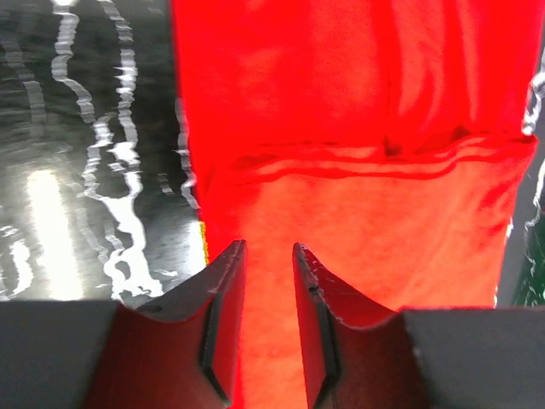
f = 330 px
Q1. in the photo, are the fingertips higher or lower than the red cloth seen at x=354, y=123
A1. Lower

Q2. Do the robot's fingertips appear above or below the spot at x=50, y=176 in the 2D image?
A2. Below

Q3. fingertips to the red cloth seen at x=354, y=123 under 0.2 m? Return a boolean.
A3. True

